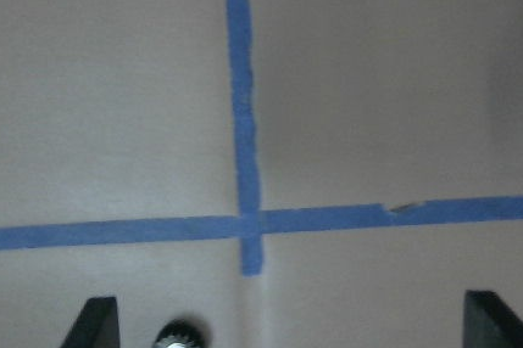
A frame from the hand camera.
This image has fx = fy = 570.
Teleop check — nudging the hand 160 millimeters forward, would it still be short of the small dark toothed bearing gear? no
How much do the fingers need to go left or right to get in line with the small dark toothed bearing gear? Tell me briefly. Probably 40 millimeters to the left.
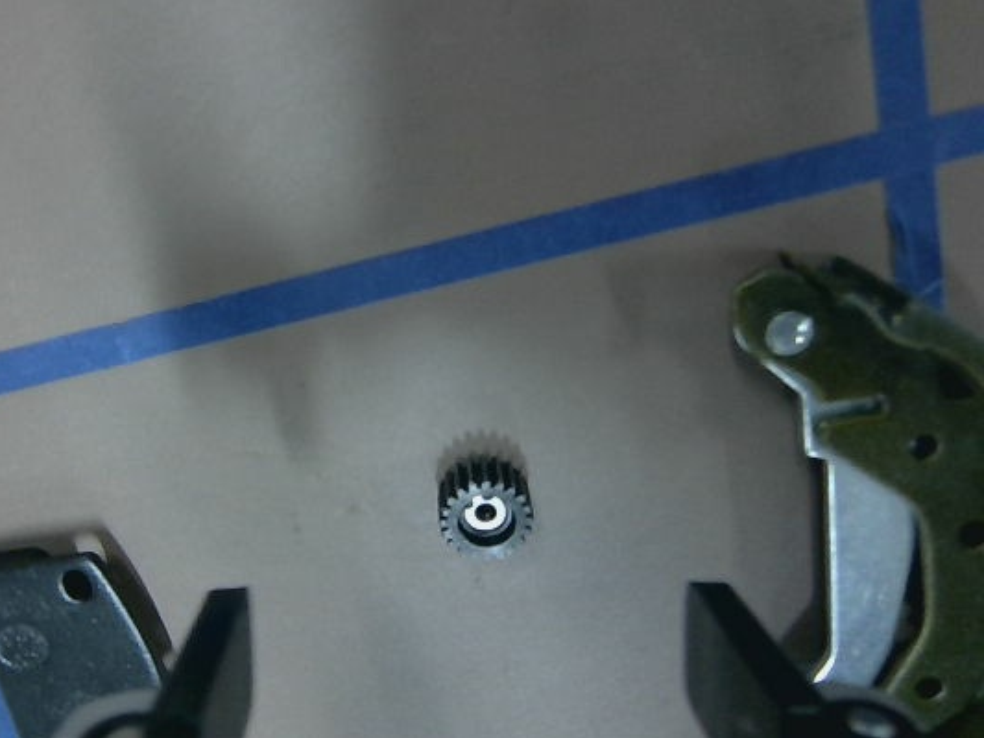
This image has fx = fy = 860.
Teleop check — nudging the hand 20 millimeters forward, would it still be short of the small dark toothed bearing gear? yes
How much do the fingers need to go left or right to get in line with the small dark toothed bearing gear? Tell me briefly. Probably 7 millimeters to the right.
